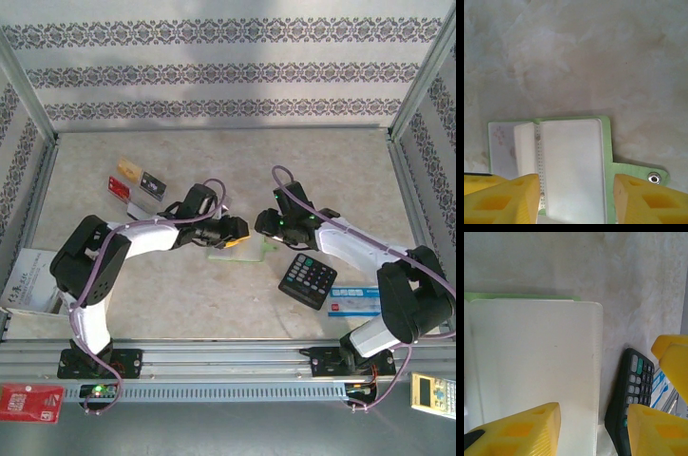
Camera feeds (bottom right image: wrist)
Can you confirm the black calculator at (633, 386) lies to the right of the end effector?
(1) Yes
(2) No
(1) Yes
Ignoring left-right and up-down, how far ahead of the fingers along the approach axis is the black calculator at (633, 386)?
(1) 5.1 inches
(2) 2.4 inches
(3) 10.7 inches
(1) 5.1 inches
